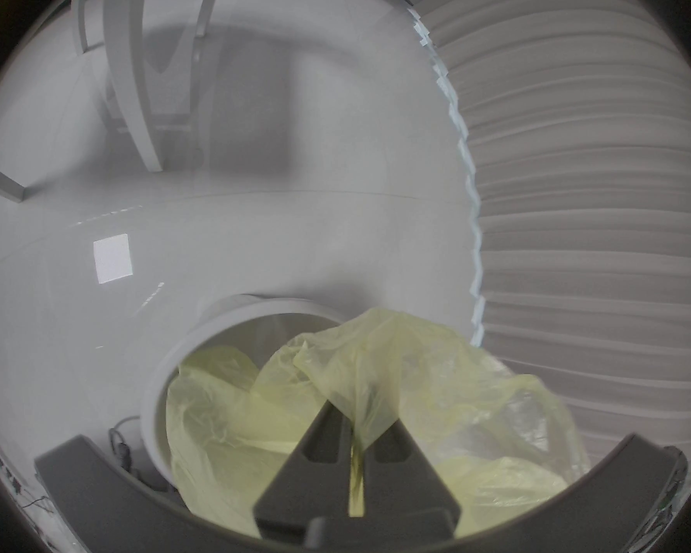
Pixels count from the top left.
Prompt: How far from the camera would you say point column 377, row 298 is?
Response: Approximately 536 mm.

Prompt: What's the distance from my viewpoint to point column 442, row 219?
Response: Approximately 733 mm.

Prompt: Next: point column 187, row 316 or point column 342, row 254, which is closer to the camera?
Response: Point column 187, row 316.

Prompt: Find the real distance, not the image one, between point column 187, row 316 and point column 329, row 185.
Response: Approximately 385 mm.

